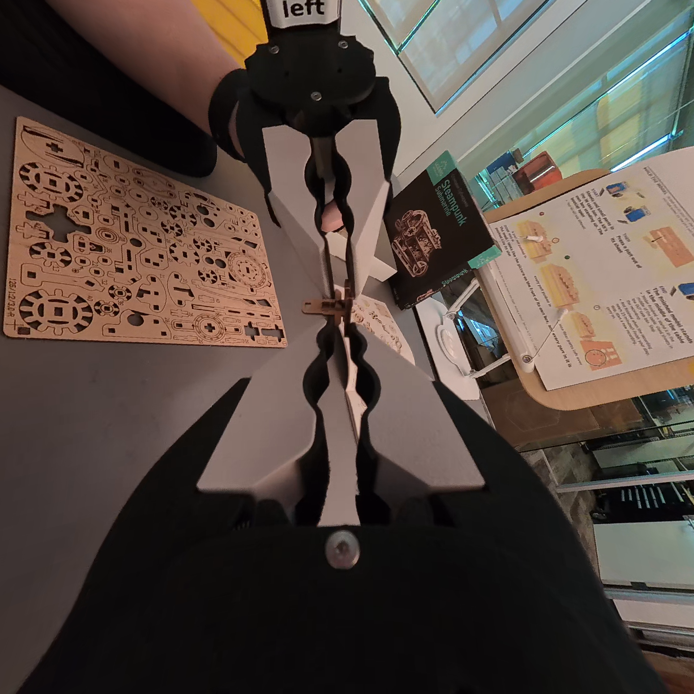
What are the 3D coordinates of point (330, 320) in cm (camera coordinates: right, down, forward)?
(-0.8, -1.3, 13.9)

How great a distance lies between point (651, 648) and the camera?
153.6 centimetres

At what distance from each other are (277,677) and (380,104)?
0.223 metres

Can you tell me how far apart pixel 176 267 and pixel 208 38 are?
189mm

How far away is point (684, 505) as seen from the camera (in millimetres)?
3418

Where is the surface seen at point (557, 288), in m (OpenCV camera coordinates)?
(0.309, -0.086, 0.427)

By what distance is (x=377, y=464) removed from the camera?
0.229 feet

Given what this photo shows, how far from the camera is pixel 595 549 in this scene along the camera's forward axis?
129.59 inches

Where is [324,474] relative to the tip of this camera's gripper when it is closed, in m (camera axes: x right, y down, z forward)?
(-0.018, 0.125, 0.102)

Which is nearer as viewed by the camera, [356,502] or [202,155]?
[356,502]

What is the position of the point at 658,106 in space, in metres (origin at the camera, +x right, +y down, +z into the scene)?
(3.597, -2.778, 3.367)

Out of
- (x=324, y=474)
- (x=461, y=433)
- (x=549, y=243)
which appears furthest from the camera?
(x=549, y=243)

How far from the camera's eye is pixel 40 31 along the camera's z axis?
21.4 centimetres

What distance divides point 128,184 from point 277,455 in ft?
0.909

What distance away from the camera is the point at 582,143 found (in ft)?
11.753

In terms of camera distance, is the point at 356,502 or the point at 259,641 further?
the point at 356,502

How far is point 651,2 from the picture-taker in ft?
7.183

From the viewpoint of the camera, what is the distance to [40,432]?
147 mm

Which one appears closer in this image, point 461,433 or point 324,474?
point 461,433

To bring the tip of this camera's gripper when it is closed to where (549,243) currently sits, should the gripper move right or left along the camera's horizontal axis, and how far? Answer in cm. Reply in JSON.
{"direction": "right", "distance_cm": 31.2}

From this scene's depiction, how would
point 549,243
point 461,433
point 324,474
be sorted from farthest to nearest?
point 549,243
point 324,474
point 461,433

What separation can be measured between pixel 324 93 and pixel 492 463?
197 mm

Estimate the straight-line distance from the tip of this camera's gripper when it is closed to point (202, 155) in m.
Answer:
0.269

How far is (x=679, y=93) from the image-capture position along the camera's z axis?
10.640 ft

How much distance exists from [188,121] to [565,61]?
355.2 centimetres

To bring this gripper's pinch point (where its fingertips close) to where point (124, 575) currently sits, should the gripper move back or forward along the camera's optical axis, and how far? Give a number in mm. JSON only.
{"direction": "back", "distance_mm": 103}

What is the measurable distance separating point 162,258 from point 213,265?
0.041 m
